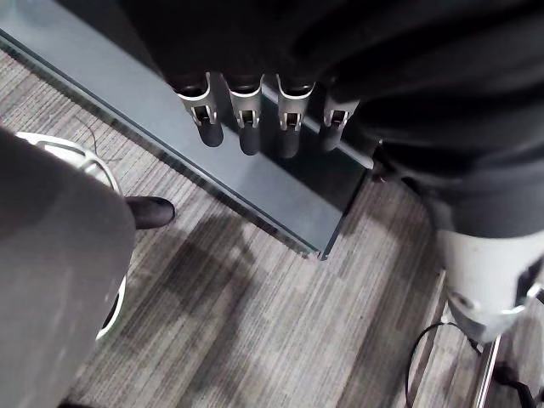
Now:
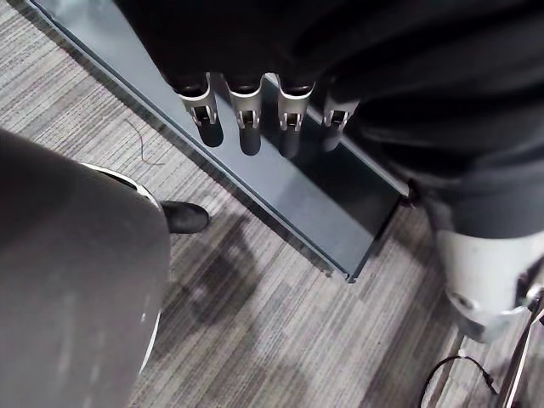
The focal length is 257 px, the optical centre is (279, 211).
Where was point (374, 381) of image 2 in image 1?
[360, 355]
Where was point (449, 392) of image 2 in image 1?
[435, 358]
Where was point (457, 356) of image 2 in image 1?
[440, 323]
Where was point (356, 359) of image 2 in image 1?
[340, 336]
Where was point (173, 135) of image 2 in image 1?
[127, 129]
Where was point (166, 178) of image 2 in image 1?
[124, 174]
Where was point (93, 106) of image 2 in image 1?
[38, 106]
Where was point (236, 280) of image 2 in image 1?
[211, 271]
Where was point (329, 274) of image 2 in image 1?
[305, 256]
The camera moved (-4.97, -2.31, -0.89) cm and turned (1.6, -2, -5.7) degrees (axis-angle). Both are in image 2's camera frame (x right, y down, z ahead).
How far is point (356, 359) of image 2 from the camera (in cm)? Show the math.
Match in image 1: (340, 336)
Lens distortion: small
Without the rotation = (340, 336) rotated by (-1.6, 2, 5.7) degrees = (337, 352)
Parallax in x = 337 - 356 = -19 px
Pixels from centre = 337 - 279 = 58 px
Depth = (focal length * move right - pixels from centre * move ahead) / parallax = (257 * (-4.97) - 58 * (-0.89)) / (-19) = (-1277.29 - (-51.62)) / (-19) = -1225.67 / (-19) = 64.5 cm
